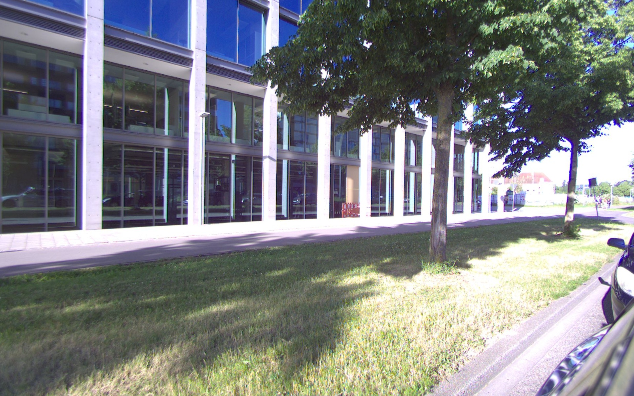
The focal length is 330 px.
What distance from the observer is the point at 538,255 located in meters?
7.90

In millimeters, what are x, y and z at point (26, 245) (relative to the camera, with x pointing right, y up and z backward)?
(-7432, -1277, -8512)

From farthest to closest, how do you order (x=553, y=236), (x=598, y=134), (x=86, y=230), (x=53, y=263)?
(x=598, y=134) > (x=553, y=236) > (x=86, y=230) > (x=53, y=263)

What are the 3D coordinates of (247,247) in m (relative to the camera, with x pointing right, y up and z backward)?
(-1.78, -1.41, -8.96)

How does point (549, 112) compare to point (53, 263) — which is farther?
point (549, 112)

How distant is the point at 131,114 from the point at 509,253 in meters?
25.8

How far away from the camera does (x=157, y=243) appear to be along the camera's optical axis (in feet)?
30.5

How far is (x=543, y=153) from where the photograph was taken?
15.1 metres

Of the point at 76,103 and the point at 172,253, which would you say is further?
the point at 76,103

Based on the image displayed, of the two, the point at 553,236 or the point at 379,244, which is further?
the point at 553,236

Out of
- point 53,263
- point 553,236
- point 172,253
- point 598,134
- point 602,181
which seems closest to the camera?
point 53,263

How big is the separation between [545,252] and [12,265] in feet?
39.3

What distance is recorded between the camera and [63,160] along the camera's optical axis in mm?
12630

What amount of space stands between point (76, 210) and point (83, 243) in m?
6.43

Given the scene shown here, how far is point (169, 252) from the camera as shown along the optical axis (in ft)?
26.4

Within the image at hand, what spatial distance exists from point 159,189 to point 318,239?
8425 millimetres

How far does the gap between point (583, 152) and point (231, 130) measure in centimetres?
1557

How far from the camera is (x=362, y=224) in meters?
15.8

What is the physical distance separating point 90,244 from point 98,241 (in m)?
0.39

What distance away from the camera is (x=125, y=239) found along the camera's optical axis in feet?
32.1

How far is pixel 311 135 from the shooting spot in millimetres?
21941

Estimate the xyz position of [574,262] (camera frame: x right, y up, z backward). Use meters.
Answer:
(5.65, -1.41, -7.07)

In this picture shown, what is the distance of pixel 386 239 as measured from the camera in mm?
10772
